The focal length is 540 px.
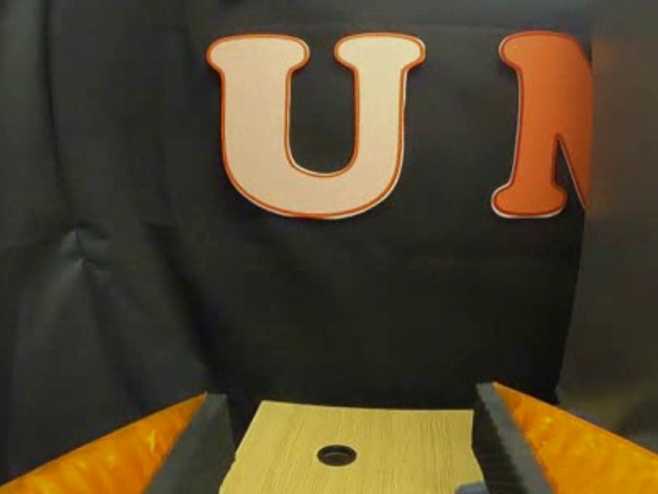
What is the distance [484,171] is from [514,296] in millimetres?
227

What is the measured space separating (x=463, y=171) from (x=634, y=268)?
0.33 meters

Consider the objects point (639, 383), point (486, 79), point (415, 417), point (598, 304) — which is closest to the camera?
point (639, 383)

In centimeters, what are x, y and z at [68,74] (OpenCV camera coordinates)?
(-40.6, -28.0, 70.1)

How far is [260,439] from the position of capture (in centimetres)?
76.8

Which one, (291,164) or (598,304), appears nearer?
(598,304)

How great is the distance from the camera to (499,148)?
727mm

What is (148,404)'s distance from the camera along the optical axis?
2.873ft

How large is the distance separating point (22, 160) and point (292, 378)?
589mm

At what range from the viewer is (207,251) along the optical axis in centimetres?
84.7

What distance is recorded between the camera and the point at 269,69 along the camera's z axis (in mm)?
740

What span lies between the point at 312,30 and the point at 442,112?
0.24 metres

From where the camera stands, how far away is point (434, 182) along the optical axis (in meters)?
0.75

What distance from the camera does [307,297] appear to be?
0.84 metres

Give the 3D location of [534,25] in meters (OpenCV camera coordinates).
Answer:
(0.306, -0.366, 0.682)

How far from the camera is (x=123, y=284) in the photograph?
32.79 inches

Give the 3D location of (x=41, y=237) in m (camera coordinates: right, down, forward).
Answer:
(-0.424, 0.000, 0.703)

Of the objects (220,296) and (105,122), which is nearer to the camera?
(105,122)

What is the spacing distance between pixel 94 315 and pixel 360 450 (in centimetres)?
46.9

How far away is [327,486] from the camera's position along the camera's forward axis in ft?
2.15

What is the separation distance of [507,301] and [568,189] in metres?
0.22

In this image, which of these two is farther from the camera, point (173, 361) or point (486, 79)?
point (173, 361)

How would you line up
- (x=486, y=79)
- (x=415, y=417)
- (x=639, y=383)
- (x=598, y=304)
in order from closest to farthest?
(x=639, y=383) < (x=598, y=304) < (x=486, y=79) < (x=415, y=417)
